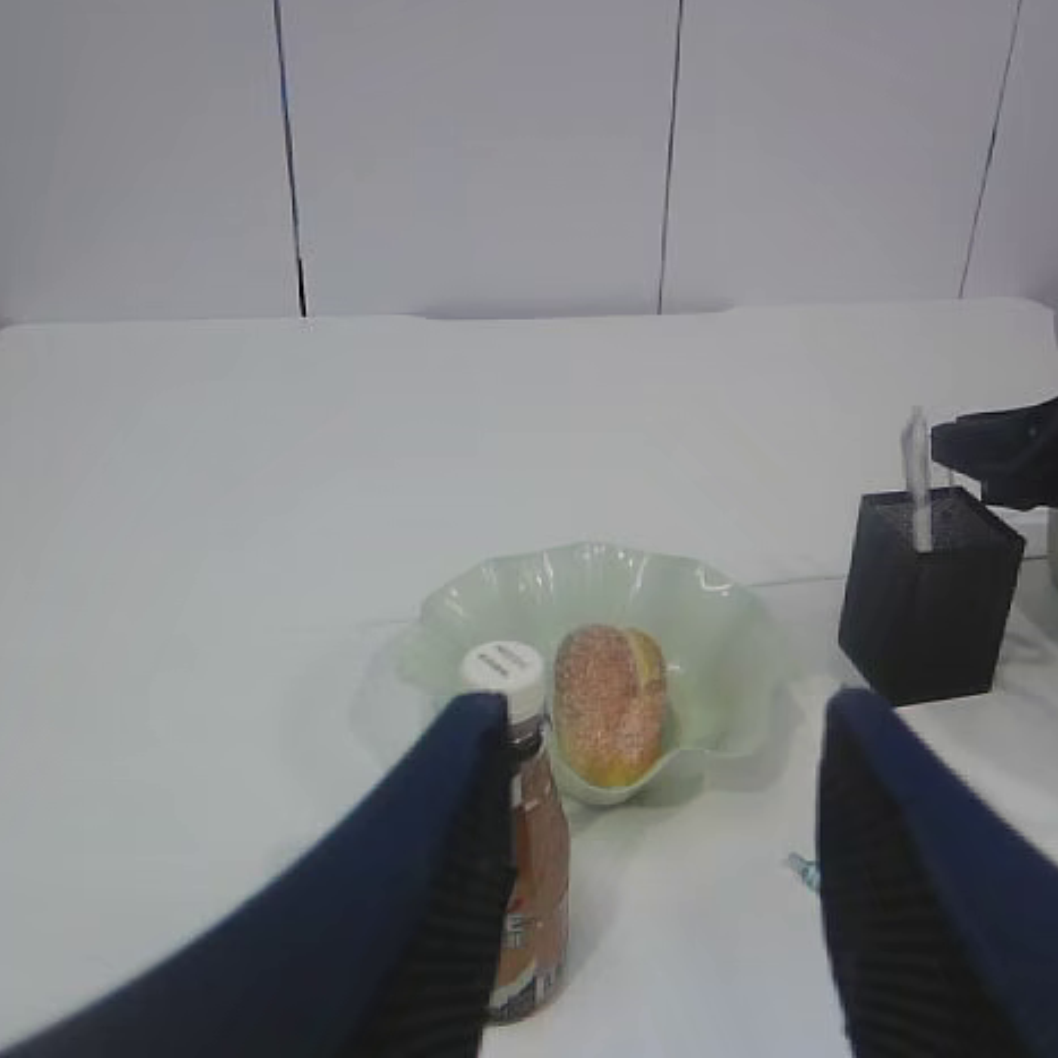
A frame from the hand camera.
Query: How long is the pen holder at pixel (923, 617)? A rough figure will do.
Result: 13 cm
Query: Judging by the image, how wide do you think the pen holder at pixel (923, 617) is? A rough figure will do.
Result: 9 cm
Query: What's the z-distance of the pen holder at pixel (923, 617) from the camera? A rough figure will do.
Result: 65 cm
Query: How far from the pen holder at pixel (923, 617) is the bread at pixel (610, 685)? A rough figure will do.
Result: 19 cm
Query: How far from the camera would you say the bread at pixel (610, 685) is? A rough figure will do.
Result: 58 cm
